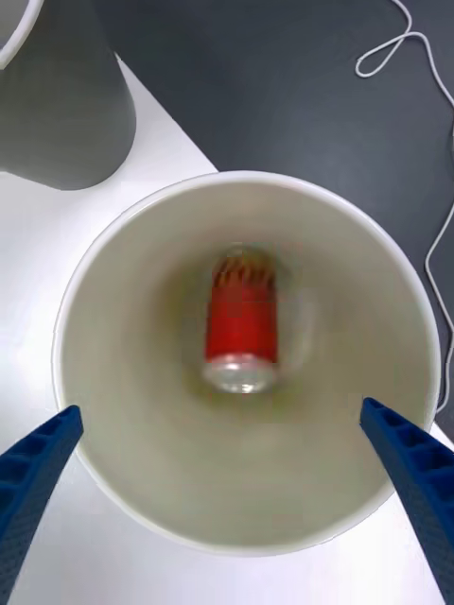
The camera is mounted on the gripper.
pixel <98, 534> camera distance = 45 cm.
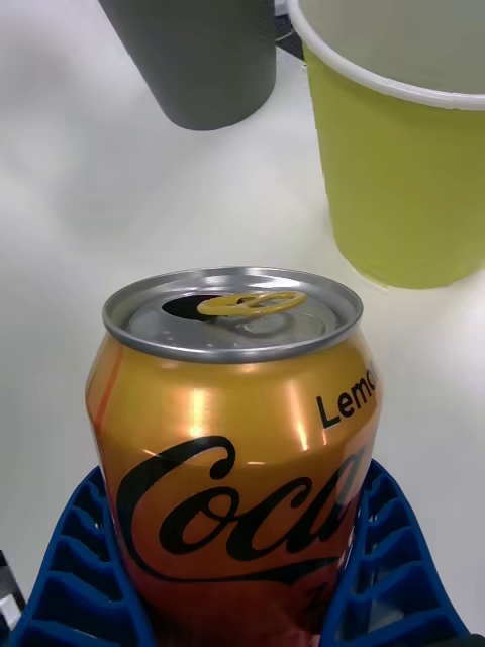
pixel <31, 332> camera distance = 44 cm.
